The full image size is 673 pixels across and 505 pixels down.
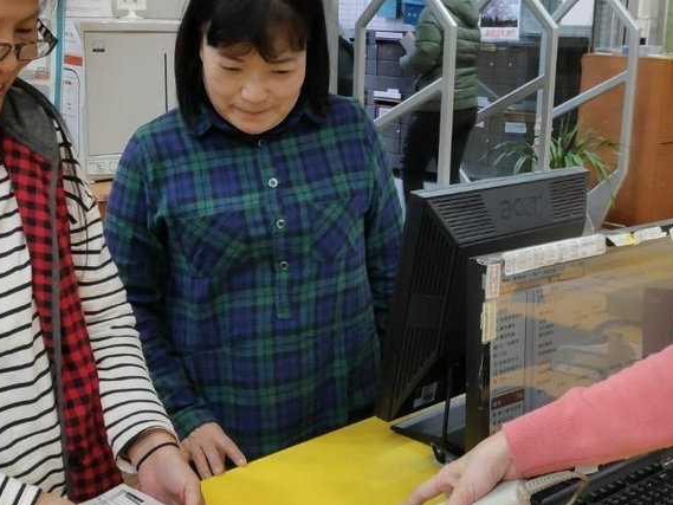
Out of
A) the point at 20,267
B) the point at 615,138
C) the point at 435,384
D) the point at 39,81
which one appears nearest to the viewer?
the point at 20,267

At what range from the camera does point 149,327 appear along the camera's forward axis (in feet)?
5.44

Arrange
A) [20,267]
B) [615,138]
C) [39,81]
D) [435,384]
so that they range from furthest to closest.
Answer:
1. [615,138]
2. [39,81]
3. [435,384]
4. [20,267]

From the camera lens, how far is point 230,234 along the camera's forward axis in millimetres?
1604

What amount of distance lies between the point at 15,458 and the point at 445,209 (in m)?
0.62

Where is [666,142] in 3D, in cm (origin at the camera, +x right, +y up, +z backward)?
(187, 62, -546)

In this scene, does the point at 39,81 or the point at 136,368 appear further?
the point at 39,81

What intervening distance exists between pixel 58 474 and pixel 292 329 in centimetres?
51

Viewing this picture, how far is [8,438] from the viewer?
1.17 meters

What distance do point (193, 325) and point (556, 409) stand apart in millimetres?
754

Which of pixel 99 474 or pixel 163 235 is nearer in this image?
pixel 99 474

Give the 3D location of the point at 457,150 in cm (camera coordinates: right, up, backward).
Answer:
(61, 52, -493)

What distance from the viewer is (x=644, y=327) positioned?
1.46m

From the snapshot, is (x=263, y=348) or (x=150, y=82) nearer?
(x=263, y=348)

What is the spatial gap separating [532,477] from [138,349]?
0.58 m

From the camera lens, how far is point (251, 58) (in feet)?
5.07

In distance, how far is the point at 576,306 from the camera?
4.37 ft

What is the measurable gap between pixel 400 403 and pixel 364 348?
0.32 m

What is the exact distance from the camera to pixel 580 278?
1.32 meters

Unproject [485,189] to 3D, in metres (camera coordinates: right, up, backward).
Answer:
(0.21, 0.09, -1.38)

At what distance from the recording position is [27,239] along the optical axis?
1.19 m

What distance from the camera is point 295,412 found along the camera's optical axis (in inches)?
66.2

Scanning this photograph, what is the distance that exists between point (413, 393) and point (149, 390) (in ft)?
1.23
